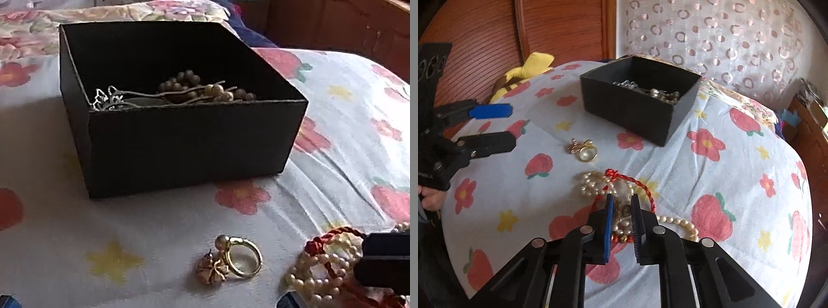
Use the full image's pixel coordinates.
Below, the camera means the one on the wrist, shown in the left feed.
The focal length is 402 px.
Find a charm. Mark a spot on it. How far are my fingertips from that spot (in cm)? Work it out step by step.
Where the fingertips would meet: at (149, 299), depth ≈ 13.1 cm
Charm: at (232, 260), depth ≈ 19.6 cm
Forward = object depth − fingertip depth = 19.6 − 13.1 = 6.5 cm
Right of the fingertips ≈ 4.1 cm
Down from the fingertips ≈ -0.2 cm
Distance = √(forward² + right² + down²) = √(6.5² + 4.1² + (-0.2)²) = 7.7 cm
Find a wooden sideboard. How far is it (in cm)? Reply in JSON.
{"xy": [400, 25], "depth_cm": 116.8}
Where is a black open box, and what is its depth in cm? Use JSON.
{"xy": [184, 115], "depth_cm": 19.6}
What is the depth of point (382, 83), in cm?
40.6
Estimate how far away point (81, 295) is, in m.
0.173
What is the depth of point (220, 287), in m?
0.184
